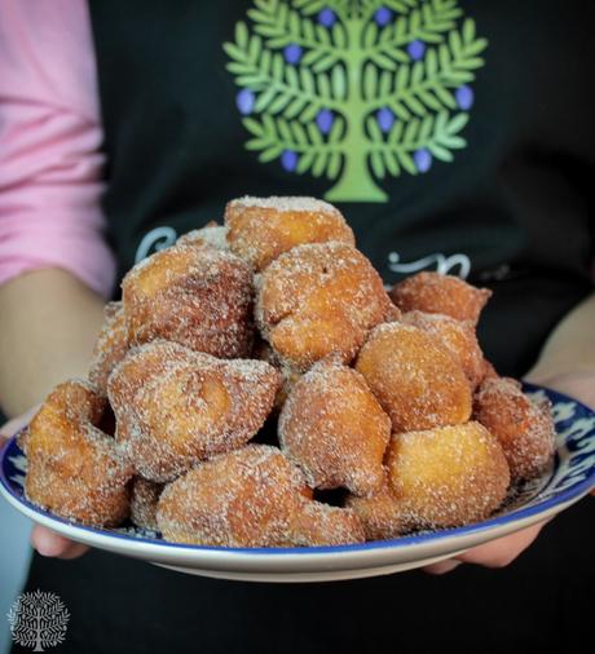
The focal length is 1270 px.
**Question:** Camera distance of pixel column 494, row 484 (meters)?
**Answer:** 0.54 m

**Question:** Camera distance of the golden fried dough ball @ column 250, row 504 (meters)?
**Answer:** 0.53 m

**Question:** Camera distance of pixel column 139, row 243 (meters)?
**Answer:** 0.78 m

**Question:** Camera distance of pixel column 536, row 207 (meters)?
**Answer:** 0.76 m

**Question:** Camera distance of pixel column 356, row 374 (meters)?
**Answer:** 0.55 m

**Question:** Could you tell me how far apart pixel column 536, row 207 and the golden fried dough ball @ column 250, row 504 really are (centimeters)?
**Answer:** 32 cm

